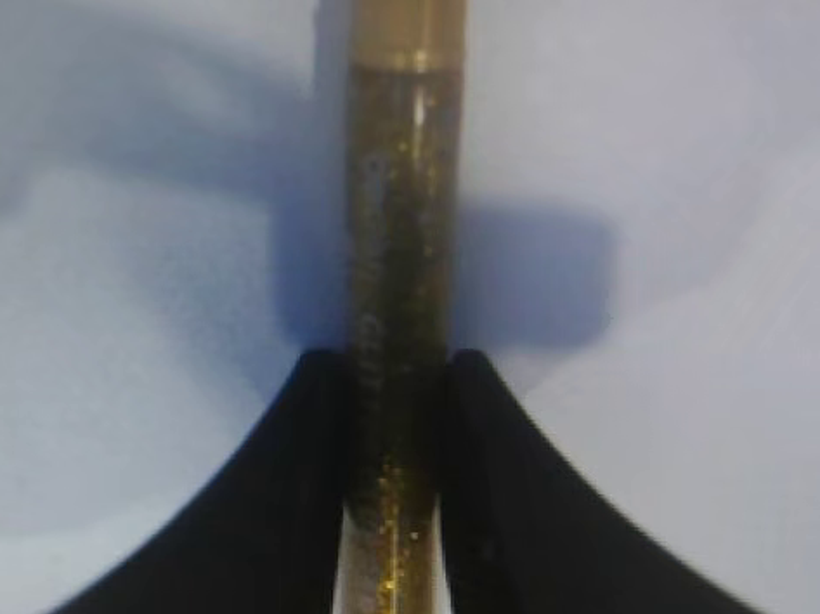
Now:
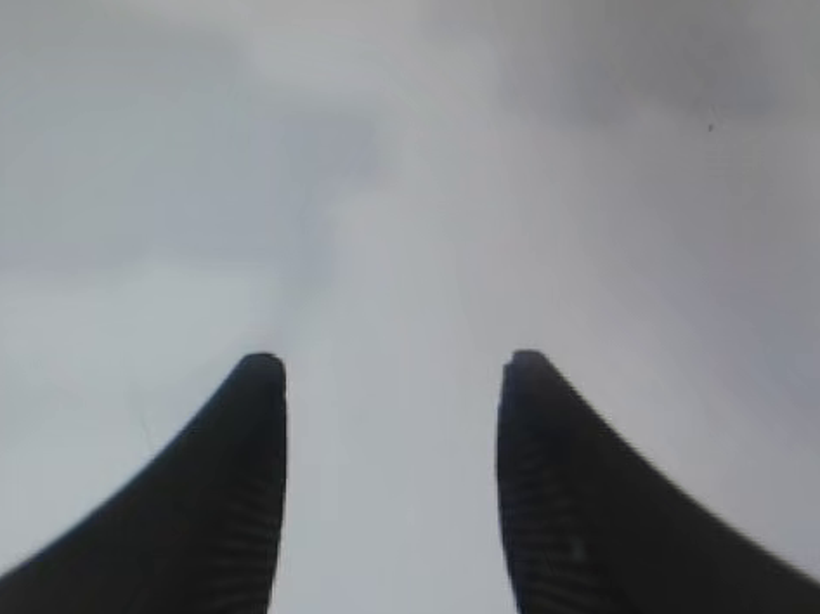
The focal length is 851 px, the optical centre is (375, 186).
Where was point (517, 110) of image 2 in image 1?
out of view
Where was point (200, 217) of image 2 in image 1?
out of view
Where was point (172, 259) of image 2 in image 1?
out of view
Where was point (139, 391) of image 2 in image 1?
out of view
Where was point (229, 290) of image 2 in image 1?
out of view
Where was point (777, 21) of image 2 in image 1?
out of view
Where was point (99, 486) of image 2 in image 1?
out of view
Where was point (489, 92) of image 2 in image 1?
out of view
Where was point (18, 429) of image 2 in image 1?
out of view
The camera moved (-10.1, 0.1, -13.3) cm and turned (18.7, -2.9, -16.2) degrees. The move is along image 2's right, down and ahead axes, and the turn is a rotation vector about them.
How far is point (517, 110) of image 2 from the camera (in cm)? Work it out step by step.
Same point in image 1: out of view, so can't triangulate
Depth by eye ≈ 23.2 cm
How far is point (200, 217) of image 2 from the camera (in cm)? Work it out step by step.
Same point in image 1: out of view, so can't triangulate
Depth by eye ≈ 23.1 cm
